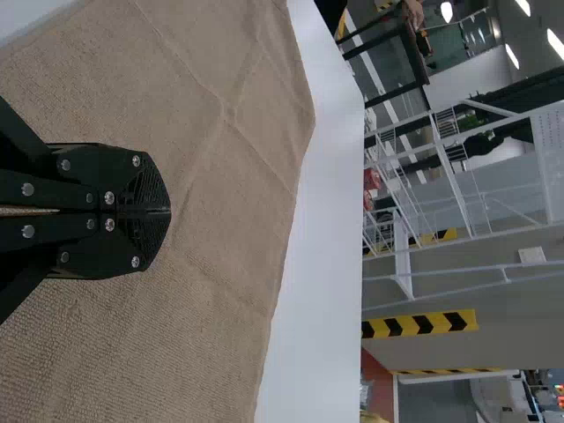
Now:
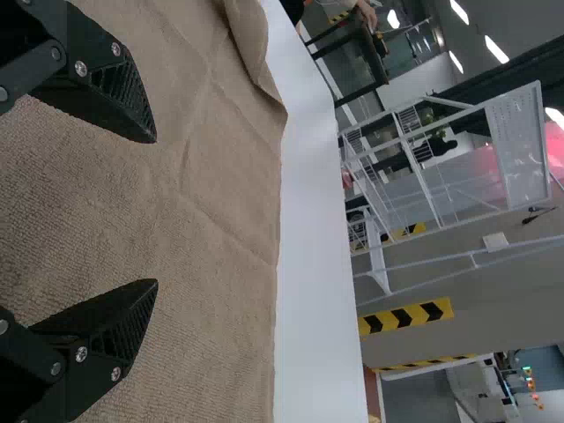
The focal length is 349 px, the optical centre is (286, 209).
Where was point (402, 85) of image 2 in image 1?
[451, 78]
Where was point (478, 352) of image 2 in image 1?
[504, 367]
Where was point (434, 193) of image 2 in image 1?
[469, 200]
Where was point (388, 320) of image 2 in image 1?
[408, 325]
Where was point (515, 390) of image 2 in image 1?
[544, 408]
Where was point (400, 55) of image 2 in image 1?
[451, 46]
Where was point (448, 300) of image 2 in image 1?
[474, 311]
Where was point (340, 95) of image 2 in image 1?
[382, 90]
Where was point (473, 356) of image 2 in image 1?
[498, 370]
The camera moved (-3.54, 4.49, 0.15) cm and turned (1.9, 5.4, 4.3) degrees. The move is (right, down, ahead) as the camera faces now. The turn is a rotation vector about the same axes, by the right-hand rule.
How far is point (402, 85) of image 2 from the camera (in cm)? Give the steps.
Same point in image 1: (451, 78)
Lens distortion: small
With the camera's turn undone = (451, 78) rotated by (-1.9, -5.4, -4.3) degrees = (402, 85)
Shift in x = 402 - 402 = 0 px, too small to triangulate
Depth: about 922.6 cm
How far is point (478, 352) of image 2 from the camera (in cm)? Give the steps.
Same point in image 1: (504, 367)
Lens distortion: small
With the camera's turn undone = (504, 367) rotated by (-1.9, -5.4, -4.3) degrees = (474, 357)
Shift in y = 357 - 352 = 5 px, too small to triangulate
Depth: about 247.9 cm
